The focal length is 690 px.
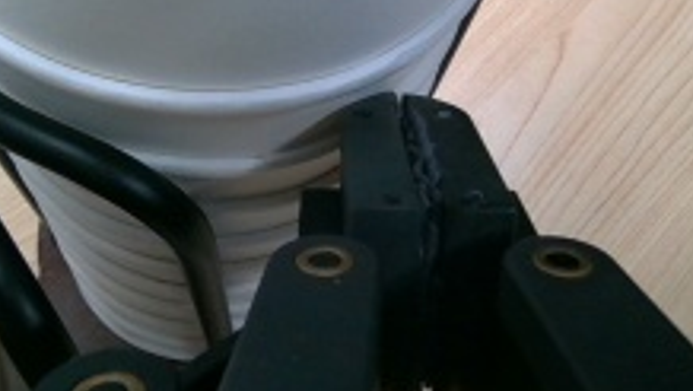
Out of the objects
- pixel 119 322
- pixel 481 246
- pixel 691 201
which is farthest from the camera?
pixel 691 201

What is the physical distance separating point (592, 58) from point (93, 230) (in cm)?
22.6

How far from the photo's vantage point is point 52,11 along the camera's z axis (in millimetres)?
90

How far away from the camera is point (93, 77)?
84 millimetres

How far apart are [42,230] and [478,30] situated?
18.2 centimetres

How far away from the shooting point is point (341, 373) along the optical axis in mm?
60

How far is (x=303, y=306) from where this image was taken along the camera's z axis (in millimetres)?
68

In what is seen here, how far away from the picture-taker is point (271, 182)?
10.6cm

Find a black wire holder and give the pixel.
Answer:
(52, 144)

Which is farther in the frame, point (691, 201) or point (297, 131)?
point (691, 201)

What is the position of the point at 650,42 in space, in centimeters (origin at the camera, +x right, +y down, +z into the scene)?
(13.0, -6.5, 29.3)

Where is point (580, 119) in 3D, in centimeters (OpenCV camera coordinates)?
(9.1, -3.0, 26.9)

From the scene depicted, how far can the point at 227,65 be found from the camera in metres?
0.10

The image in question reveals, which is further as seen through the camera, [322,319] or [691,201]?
[691,201]

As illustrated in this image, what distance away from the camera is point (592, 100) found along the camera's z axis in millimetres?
274

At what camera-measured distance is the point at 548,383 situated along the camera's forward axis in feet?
0.21

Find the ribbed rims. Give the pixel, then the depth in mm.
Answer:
[138,274], 149 mm

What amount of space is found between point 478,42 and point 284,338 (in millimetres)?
236

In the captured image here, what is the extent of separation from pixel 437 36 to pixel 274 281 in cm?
4.5
